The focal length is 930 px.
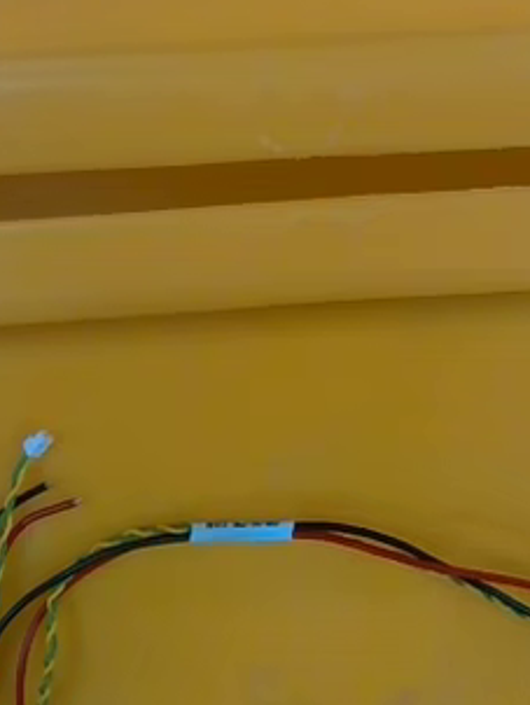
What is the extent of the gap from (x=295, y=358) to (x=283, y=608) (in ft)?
0.203

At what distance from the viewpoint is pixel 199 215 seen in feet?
0.440

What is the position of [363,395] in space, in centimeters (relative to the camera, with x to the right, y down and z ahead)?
(2.2, 1.0, 20.4)

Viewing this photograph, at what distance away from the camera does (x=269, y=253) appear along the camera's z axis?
135mm

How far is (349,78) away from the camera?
12.9 cm

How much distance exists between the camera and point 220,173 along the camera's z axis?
0.133 metres

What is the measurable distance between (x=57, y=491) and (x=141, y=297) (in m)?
0.091

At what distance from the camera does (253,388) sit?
0.205m

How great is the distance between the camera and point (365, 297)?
5.37 inches

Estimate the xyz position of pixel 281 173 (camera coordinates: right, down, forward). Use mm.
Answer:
(3, -25, 133)

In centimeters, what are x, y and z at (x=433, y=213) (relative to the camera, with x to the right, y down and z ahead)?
(2.4, -2.0, 13.2)

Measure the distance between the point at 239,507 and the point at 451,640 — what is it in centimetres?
6.2

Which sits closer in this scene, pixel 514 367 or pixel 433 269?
pixel 433 269

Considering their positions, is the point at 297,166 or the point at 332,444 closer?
the point at 297,166

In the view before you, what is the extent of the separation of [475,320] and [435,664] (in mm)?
86

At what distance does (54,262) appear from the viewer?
5.40 inches

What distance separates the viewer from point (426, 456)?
0.207 m

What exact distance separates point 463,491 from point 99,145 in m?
0.118

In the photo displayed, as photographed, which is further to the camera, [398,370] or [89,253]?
[398,370]

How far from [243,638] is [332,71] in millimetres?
142

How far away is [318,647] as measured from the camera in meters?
0.220
